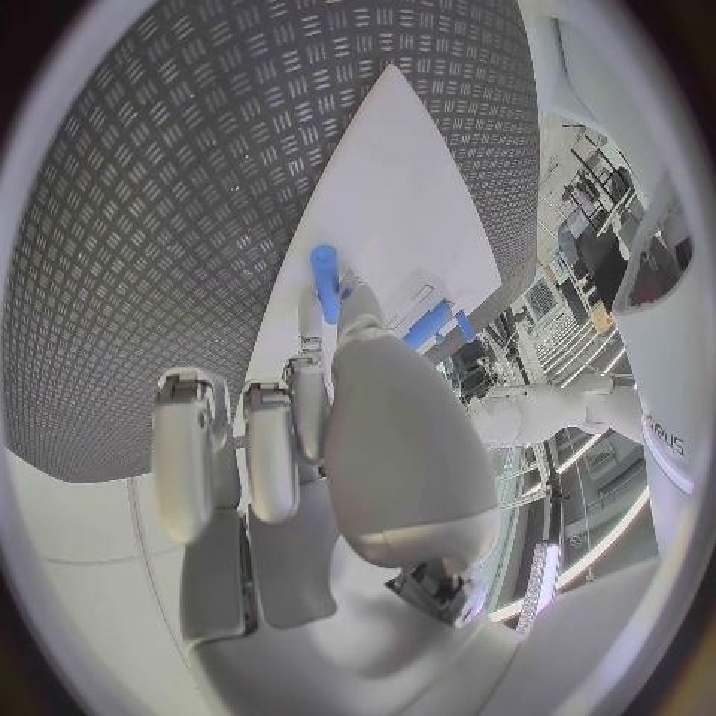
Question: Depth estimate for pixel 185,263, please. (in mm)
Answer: It's roughly 74 mm from the lens.

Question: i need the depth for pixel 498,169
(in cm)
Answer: 10.0 cm.

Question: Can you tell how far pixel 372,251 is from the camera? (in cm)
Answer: 12.4 cm, roughly.

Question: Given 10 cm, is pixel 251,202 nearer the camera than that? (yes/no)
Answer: Yes

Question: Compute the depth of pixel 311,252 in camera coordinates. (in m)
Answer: About 0.104 m from the camera.

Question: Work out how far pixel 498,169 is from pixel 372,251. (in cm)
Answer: Roughly 11.5 cm in a straight line.

